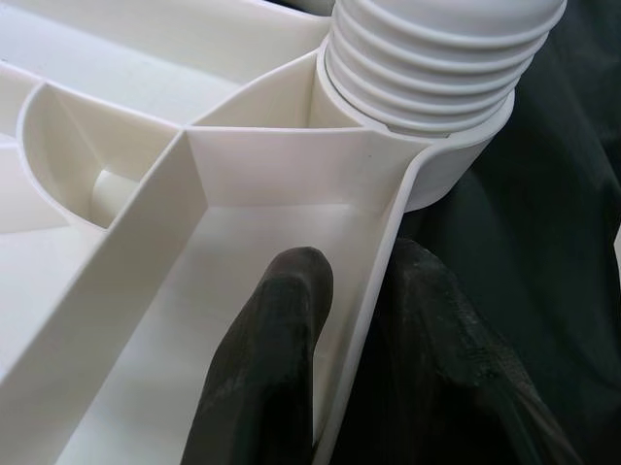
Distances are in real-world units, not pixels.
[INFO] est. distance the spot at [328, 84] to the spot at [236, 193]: 4.6 cm
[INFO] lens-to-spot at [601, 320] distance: 11.5 cm
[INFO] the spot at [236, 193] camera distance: 13.0 cm
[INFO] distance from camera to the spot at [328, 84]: 10.6 cm
